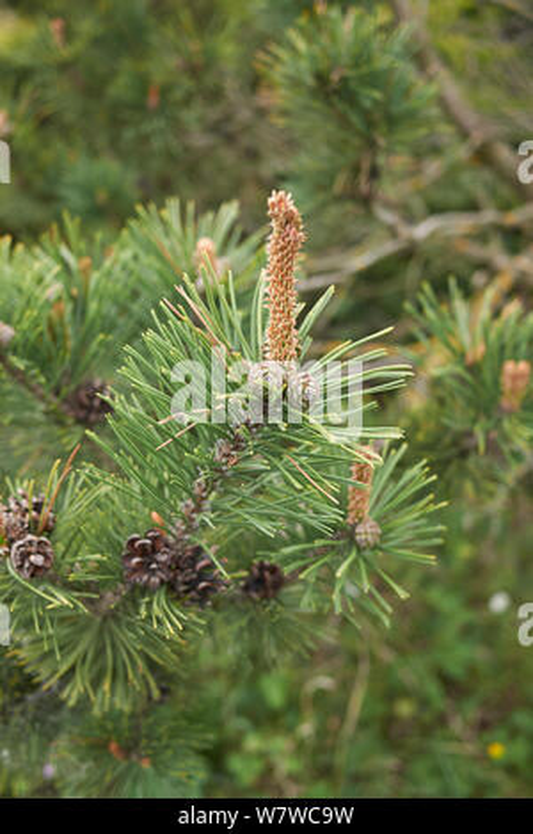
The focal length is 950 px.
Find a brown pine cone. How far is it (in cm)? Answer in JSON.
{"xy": [196, 577], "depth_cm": 40.0}
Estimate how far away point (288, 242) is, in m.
0.327
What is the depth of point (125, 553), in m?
0.394
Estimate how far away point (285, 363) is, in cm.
33.8
